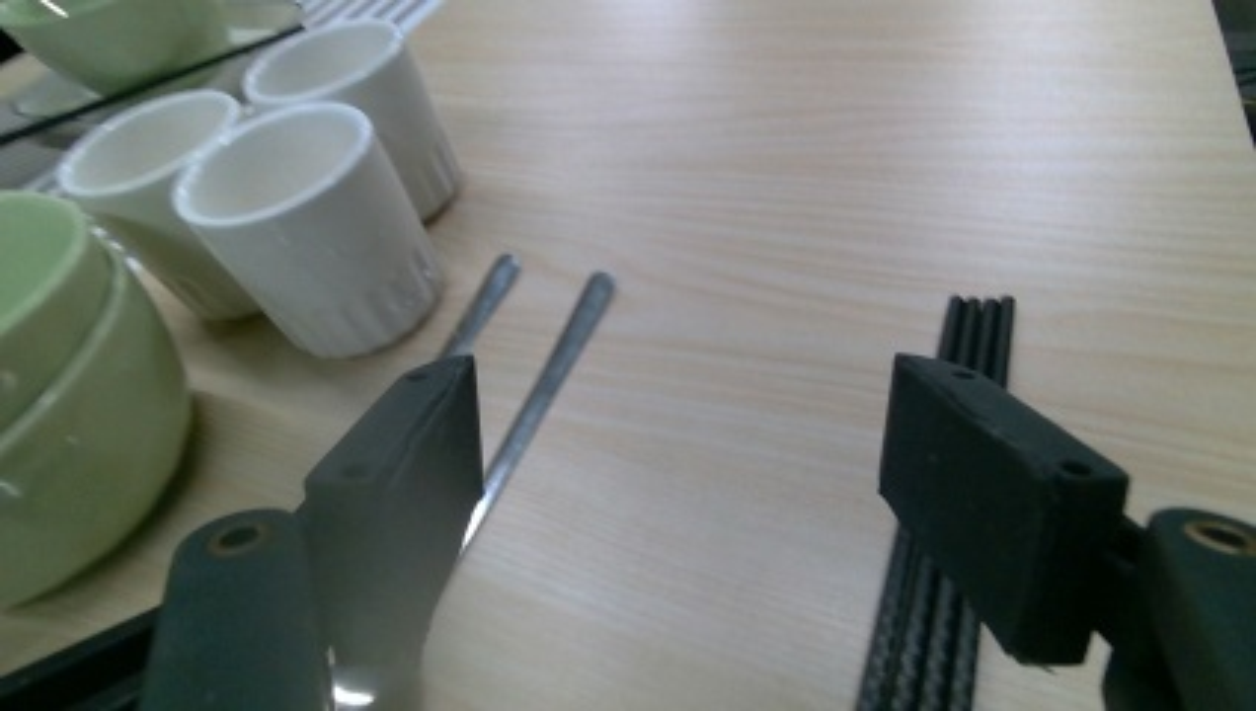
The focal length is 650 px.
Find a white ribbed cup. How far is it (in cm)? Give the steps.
Pixel: (368, 285)
Opposite edges: (239, 128), (413, 326)
Apparent size = sqrt((413 - 239)**2 + (326 - 128)**2) = 264 px
True size ~ 8.7 cm
Distance = focal length * true size / apparent size = 650 * 8.7 / 264 = 21.4 cm
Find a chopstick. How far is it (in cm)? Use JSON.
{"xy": [925, 629], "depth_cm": 14.6}
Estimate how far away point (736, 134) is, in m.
0.283
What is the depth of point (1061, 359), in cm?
18.6
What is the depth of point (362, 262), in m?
0.206
